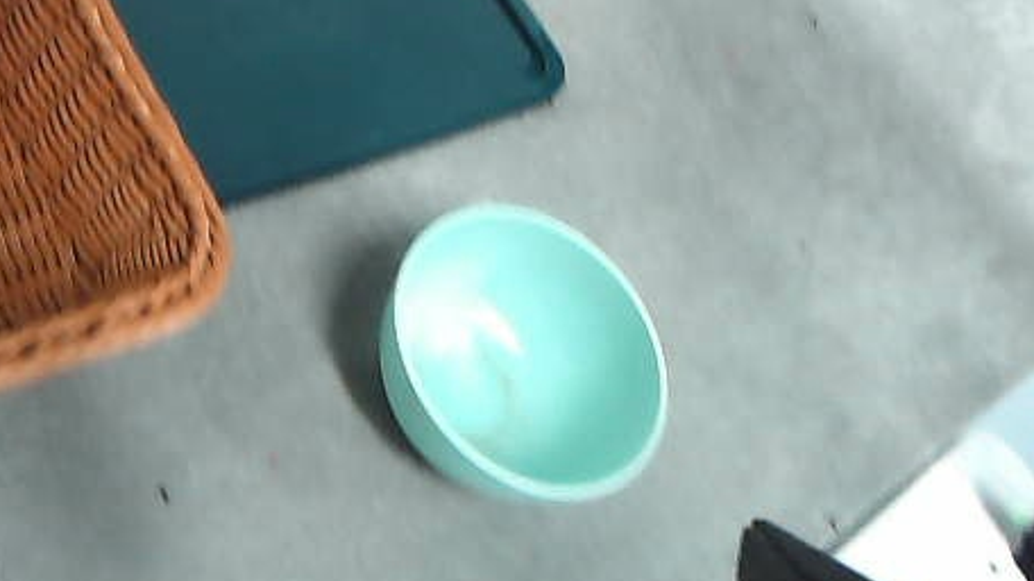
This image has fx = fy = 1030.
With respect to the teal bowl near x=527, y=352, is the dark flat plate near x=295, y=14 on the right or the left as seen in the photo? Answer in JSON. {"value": "left"}
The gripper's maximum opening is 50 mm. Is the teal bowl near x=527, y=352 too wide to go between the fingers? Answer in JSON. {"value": true}
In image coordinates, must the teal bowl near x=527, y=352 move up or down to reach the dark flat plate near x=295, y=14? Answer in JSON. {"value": "up"}
